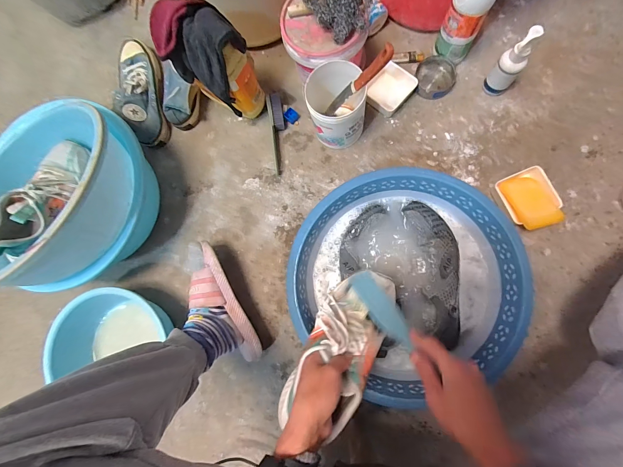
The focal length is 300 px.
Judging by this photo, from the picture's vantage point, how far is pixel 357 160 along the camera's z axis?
622 millimetres

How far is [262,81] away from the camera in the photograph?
0.68 metres

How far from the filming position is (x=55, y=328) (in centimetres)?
56.4

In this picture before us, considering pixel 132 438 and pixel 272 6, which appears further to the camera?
pixel 272 6

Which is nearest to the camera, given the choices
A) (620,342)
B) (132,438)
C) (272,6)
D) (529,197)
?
(132,438)

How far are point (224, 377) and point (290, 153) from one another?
1.616 ft

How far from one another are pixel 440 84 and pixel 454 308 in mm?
460

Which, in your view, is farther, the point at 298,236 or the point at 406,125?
the point at 406,125

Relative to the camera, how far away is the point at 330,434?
33.1 cm

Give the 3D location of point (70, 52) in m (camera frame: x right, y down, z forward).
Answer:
(-0.629, -0.472, 0.773)

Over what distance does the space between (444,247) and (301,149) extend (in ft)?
1.15

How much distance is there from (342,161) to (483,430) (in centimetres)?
49.2

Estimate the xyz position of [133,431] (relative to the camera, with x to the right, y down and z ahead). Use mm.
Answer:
(-159, 176, 264)

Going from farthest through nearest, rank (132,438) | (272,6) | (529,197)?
(272,6) > (529,197) > (132,438)

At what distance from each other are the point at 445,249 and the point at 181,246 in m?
0.54

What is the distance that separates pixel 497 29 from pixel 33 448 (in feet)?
3.07

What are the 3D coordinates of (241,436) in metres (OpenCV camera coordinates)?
(-0.141, 0.410, 0.597)

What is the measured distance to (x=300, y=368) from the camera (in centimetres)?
37.1

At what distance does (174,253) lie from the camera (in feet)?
2.17

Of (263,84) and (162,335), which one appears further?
(263,84)

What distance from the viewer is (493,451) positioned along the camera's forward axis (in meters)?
0.28

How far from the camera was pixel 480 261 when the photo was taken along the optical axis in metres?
0.49

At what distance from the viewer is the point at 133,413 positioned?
312 millimetres
